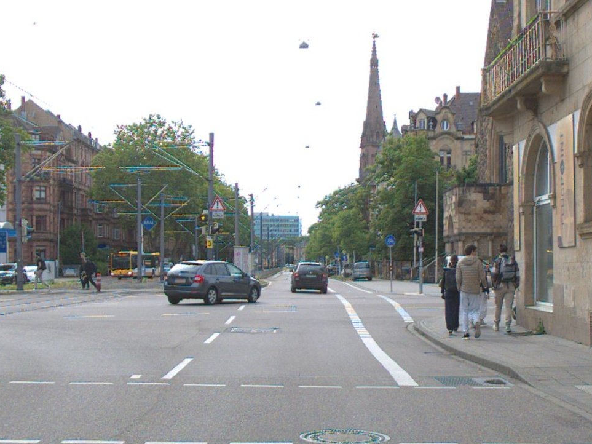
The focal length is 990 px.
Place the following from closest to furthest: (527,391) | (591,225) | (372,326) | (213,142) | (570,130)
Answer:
(527,391) → (591,225) → (570,130) → (372,326) → (213,142)

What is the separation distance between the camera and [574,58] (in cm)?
1728

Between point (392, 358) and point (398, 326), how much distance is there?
8083mm

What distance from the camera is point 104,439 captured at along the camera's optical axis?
26.8ft

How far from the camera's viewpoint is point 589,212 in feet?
54.6

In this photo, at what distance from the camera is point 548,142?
1896cm

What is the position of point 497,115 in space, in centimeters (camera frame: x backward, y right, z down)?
(-2262, 458, -230)

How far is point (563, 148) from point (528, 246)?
3.54 meters

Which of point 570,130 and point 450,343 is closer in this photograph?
point 570,130

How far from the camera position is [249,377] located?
42.7ft

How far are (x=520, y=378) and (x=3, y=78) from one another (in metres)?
73.8

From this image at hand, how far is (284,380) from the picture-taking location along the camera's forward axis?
12634 mm

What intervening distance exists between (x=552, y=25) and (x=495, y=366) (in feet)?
20.7

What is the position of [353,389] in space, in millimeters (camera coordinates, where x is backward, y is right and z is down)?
(-11782, 692, 1906)

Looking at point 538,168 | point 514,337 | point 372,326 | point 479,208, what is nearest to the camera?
point 514,337

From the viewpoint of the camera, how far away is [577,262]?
17.2m

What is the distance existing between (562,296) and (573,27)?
4605 mm

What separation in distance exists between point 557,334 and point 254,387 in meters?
8.51

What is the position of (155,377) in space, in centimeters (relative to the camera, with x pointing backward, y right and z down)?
(-1285, -181, 193)

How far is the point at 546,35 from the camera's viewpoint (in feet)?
58.0

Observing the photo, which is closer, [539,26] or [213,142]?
[539,26]

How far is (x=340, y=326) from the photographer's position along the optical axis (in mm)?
23905

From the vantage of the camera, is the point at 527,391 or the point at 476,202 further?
the point at 476,202
